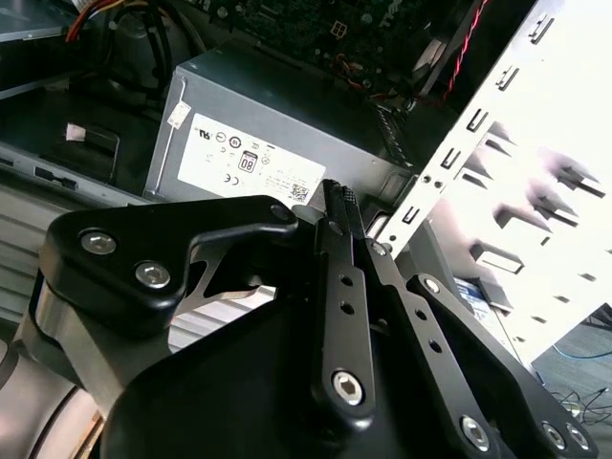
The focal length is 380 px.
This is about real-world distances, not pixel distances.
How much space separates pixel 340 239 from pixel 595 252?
1.479ft

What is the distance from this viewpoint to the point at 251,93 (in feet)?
0.672

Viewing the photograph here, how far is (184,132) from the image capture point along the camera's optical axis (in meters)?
0.207

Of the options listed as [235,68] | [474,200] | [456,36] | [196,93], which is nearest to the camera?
[456,36]

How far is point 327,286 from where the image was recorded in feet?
0.281

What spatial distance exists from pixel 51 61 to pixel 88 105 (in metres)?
0.053

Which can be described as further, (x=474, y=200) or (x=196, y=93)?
(x=474, y=200)

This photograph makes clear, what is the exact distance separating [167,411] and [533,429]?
6.8 cm

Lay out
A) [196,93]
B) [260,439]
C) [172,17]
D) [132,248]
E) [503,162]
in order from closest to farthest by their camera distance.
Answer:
[260,439] → [132,248] → [196,93] → [172,17] → [503,162]

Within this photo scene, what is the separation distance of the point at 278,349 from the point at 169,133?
6.59 inches

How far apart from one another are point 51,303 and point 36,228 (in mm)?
194

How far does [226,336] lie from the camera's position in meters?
0.075

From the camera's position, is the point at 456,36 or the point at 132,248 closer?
the point at 132,248

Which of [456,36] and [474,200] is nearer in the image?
[456,36]

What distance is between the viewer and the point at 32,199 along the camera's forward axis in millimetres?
217

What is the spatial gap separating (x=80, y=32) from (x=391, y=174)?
267mm

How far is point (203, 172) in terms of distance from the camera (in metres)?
0.219

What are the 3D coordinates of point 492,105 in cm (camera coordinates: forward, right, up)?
(17.9, 8.9, 5.8)

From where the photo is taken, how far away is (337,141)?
0.206m

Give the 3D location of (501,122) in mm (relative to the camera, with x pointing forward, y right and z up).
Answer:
(352, 184, 98)

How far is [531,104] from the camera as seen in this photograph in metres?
0.343

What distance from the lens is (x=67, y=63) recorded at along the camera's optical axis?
296 mm

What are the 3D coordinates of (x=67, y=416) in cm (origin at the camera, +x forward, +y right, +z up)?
(39.4, -25.0, -19.9)
